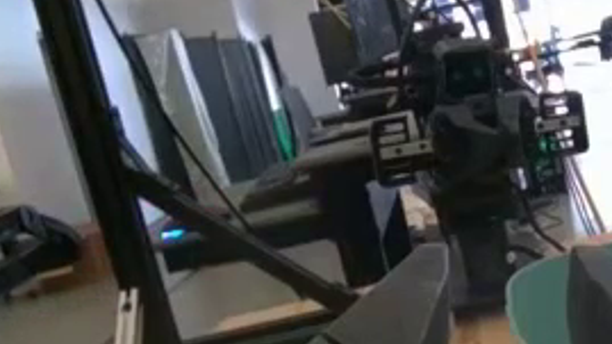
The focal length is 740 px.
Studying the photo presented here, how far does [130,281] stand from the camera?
79.3 cm

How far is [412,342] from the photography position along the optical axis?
0.234 ft

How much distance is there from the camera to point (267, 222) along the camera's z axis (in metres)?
1.27

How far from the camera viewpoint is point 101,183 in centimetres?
77.9

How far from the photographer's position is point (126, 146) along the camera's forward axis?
0.79 m

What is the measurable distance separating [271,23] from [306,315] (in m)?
4.83

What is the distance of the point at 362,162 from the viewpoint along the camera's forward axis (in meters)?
1.23

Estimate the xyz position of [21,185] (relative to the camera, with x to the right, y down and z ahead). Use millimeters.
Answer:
(-1710, 78, 4956)

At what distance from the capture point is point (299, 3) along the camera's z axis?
5453 mm

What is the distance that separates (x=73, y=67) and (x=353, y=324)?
728 millimetres

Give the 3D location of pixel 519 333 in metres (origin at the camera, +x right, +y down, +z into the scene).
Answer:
(0.123, 0.094, 0.414)

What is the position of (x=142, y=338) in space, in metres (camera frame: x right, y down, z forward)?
(-0.158, 0.166, 0.787)

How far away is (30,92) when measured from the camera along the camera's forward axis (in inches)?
195.58

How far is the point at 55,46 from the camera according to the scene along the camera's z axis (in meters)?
0.76
